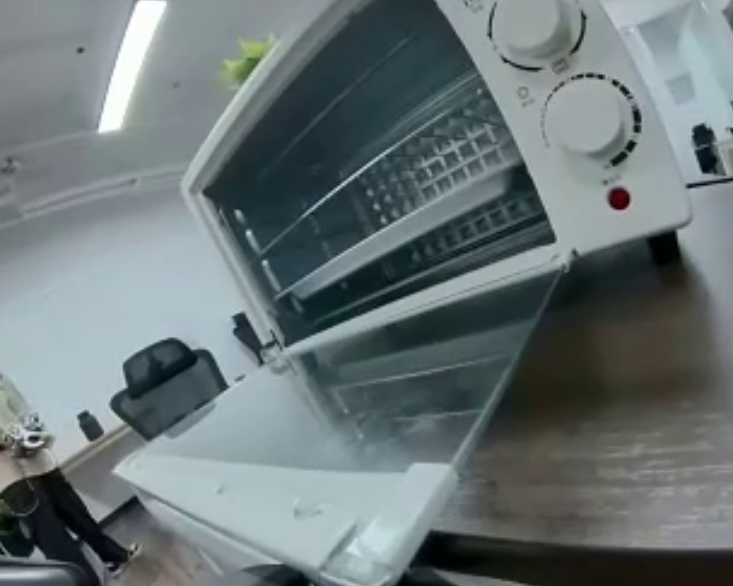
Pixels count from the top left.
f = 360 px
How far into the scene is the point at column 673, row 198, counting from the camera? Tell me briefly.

Roughly 16.9 cm.

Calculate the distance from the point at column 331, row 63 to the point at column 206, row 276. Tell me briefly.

Roughly 393.6 cm in a straight line.

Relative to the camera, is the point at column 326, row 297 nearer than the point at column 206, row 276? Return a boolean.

true

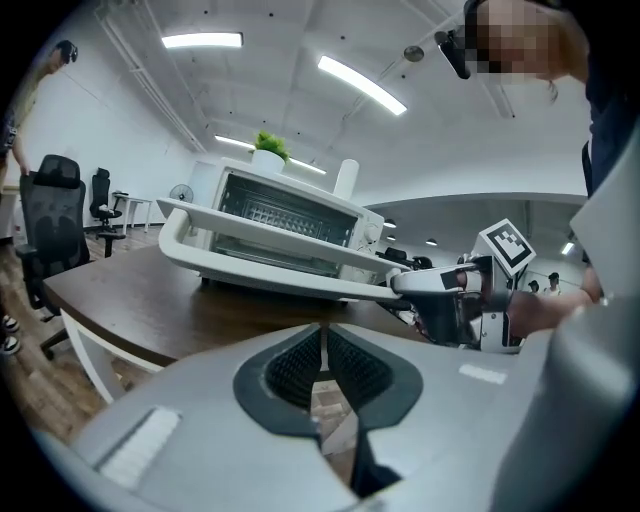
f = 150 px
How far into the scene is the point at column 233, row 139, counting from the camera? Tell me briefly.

Roughly 319.6 cm.

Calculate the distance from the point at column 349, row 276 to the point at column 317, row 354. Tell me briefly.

Roughly 29.1 cm in a straight line.

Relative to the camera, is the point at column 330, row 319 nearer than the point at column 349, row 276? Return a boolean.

true

